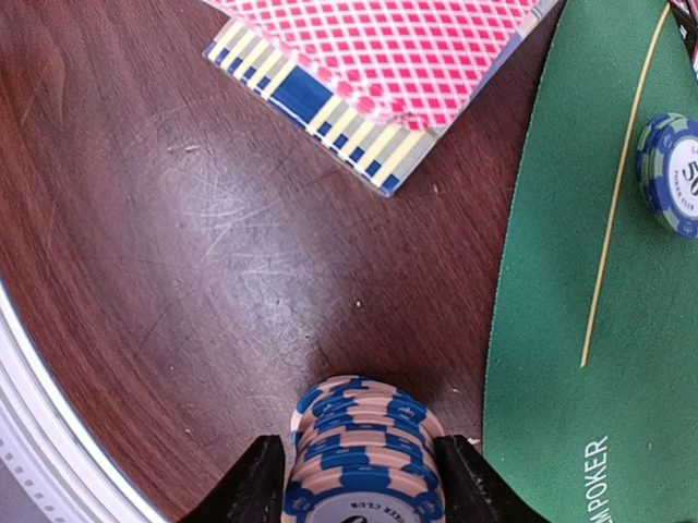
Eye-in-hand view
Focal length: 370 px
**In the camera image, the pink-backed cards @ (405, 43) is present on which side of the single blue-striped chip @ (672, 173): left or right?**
left

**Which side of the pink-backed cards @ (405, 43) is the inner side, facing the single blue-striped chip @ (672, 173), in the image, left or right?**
right

